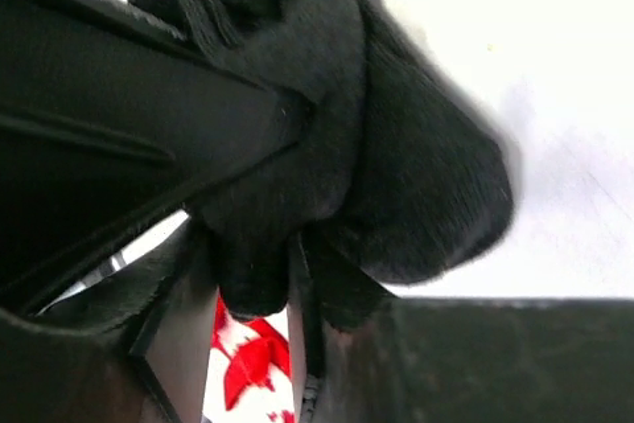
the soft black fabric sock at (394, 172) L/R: right
